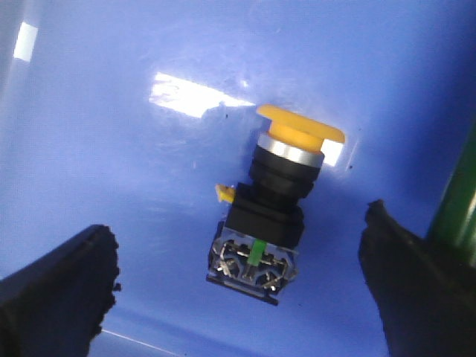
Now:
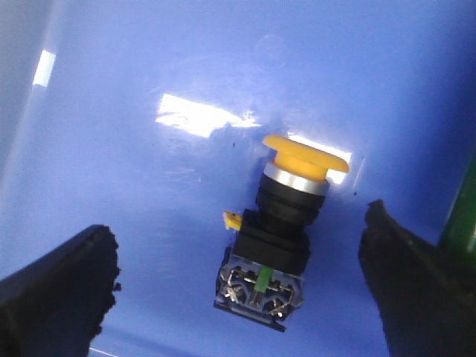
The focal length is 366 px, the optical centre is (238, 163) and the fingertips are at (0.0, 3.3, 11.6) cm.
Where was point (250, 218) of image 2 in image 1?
[243, 191]
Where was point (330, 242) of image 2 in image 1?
[324, 216]
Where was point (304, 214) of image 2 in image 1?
[298, 186]
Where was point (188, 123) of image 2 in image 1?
[179, 92]
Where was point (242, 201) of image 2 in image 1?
[235, 174]
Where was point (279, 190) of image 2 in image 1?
[273, 162]
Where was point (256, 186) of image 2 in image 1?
[249, 158]
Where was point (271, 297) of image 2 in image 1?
[264, 271]
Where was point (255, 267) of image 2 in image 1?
[248, 240]
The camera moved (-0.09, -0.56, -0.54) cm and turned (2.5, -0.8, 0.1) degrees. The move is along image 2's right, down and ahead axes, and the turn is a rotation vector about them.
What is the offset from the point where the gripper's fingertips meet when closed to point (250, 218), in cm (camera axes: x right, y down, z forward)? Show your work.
Same point in image 1: (243, 191)
Lens distortion: small
Corrected for the turn = (243, 191) rotated by (-2.5, 0.8, -0.1) degrees = (248, 207)
Parallax in y = 207 − 218 = -11 px
Pixels from centre = 207 − 163 = 44 px
Depth = (focal length × move down − pixels from centre × move ahead) ÷ parallax = (366 × (-0.56) − 44 × (-0.54)) ÷ (-11) = (-204.96 − (-23.76)) ÷ (-11) = -181.2 ÷ (-11) = 16.5 cm
Right of the camera = (x − centre x) × depth ÷ focal length = (250 − 238) × 16.5 ÷ 366 = 0.5 cm
Down from the camera = (y − centre y) × depth ÷ focal length = (218 − 163) × 16.5 ÷ 366 = 2.5 cm
From the fingertips = (right, down, depth) − fingertips = (0.5, 2.5, 16.5) − (0.0, 3.3, 11.6) = (0.5, -0.8, 4.9) cm
Between the fingers? no
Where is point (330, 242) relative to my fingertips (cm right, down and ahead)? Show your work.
Same point in image 1: (324, 216)
Lens distortion: small, but the point shifts too little to triangulate reliably
Estimated depth ≈ 18.4 cm
Right of the camera = (x − centre x) × depth ÷ focal length = (330 − 238) × 18.4 ÷ 366 = 4.6 cm
Down from the camera = (y − centre y) × depth ÷ focal length = (242 − 163) × 18.4 ÷ 366 = 4.0 cm
From the fingertips = (right, down, depth) − fingertips = (4.6, 4.0, 18.4) − (0.0, 3.3, 11.6) = (4.6, 0.7, 6.8) cm
Between the fingers? no
